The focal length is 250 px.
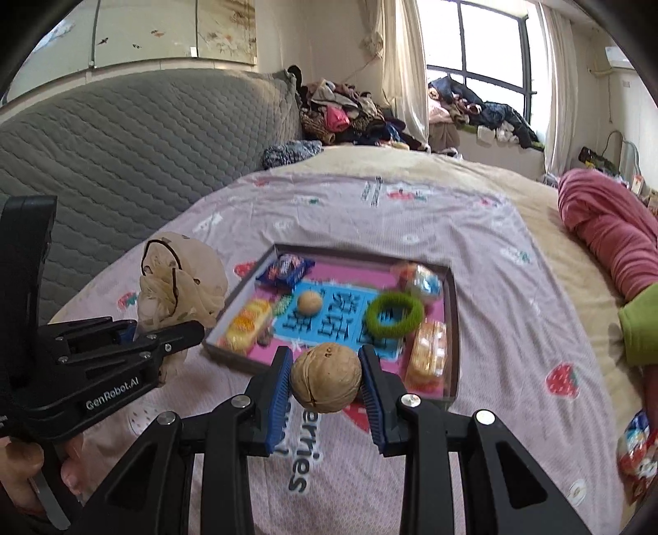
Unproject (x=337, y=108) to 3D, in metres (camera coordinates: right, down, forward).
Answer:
(0.076, -1.259, 1.453)

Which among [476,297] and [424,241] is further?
[424,241]

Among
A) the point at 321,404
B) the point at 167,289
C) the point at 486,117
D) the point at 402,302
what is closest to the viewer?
the point at 321,404

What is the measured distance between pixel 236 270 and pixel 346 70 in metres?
2.52

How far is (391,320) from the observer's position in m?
0.33

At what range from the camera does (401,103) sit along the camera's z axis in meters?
1.78

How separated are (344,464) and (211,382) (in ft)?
0.59

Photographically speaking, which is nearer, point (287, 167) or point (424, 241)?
point (424, 241)

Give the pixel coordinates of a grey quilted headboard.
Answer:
(123, 157)

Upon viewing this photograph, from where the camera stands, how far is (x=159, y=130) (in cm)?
57.9

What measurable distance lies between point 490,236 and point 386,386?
53.9 cm

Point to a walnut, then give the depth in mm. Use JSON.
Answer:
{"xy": [327, 377], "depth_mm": 96}

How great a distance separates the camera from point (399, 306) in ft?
1.05

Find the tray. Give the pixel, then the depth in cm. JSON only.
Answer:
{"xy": [453, 313], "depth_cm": 30.3}

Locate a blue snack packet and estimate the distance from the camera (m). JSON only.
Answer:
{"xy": [285, 270], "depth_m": 0.386}

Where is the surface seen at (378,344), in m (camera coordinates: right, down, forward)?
(0.064, 0.069, 0.301)

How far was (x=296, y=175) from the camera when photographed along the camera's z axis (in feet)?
2.71

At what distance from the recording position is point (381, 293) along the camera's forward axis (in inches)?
13.29

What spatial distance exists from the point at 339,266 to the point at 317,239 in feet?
0.29

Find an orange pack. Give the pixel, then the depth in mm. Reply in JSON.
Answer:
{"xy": [430, 354], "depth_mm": 246}

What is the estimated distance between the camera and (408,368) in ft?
0.81

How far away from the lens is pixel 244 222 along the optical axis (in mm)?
570

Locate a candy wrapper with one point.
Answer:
(638, 449)
